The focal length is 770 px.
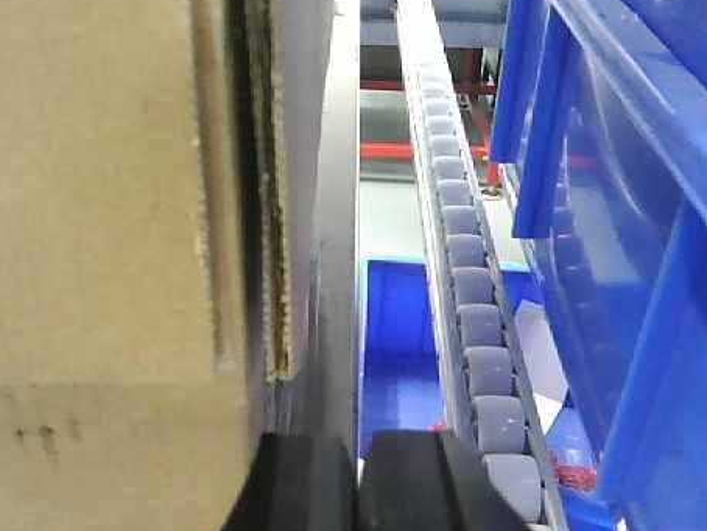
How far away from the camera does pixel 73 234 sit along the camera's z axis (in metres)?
0.132

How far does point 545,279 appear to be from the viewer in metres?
0.418

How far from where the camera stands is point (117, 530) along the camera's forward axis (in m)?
0.183

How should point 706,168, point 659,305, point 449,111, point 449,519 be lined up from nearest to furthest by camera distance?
point 449,519 → point 706,168 → point 659,305 → point 449,111

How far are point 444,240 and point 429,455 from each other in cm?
42.9

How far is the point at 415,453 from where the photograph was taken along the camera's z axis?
0.325 ft

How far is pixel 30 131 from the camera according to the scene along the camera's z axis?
4.91 inches

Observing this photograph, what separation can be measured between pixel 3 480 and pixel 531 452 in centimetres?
27.6

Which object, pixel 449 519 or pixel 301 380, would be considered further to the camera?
pixel 301 380

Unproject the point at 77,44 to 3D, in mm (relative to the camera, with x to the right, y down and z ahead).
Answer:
(-42, -34, 118)

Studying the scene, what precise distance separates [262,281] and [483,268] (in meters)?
0.361

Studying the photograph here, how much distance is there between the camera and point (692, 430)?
253 millimetres

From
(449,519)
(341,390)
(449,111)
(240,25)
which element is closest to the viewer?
(449,519)

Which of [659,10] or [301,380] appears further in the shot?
[301,380]

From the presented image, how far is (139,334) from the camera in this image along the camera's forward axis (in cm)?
14.4

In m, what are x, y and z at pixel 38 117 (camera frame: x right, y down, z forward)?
(-0.051, -0.024, 0.124)

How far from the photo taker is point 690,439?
0.253 metres

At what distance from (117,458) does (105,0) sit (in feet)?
0.329

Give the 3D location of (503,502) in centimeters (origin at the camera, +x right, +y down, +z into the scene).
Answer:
(1.7, 2.8, 8.9)

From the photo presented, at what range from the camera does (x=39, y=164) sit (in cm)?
12.7

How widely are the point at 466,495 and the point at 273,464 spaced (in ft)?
0.083

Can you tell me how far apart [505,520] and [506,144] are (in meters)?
0.493

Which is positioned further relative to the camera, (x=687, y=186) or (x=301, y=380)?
(x=301, y=380)
